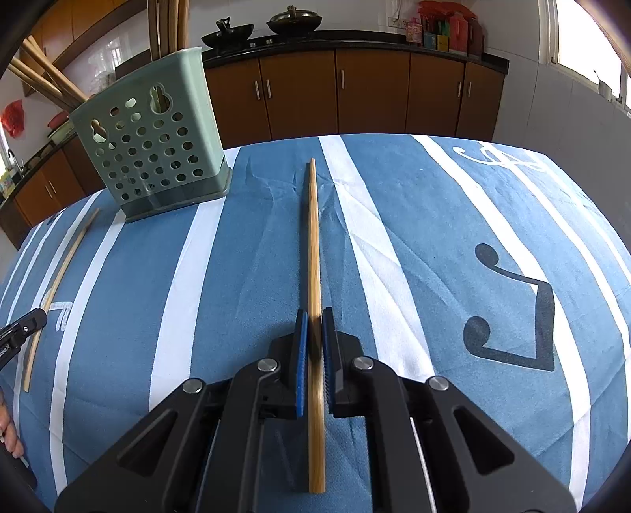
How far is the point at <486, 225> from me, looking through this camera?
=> Approximately 17.7 centimeters.
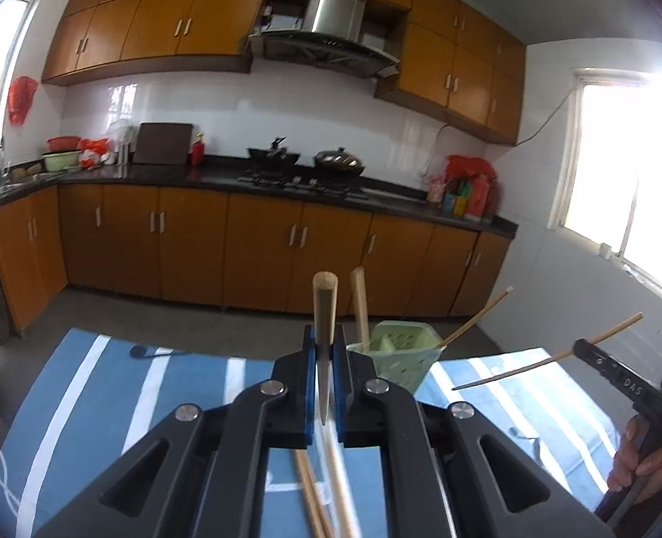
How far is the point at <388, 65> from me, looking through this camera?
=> Approximately 127.4 centimeters.
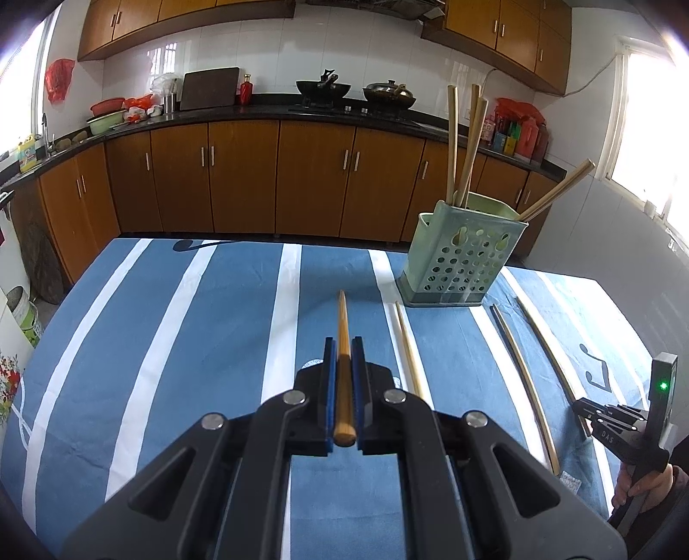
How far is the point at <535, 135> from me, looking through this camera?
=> Approximately 131.6 centimeters.
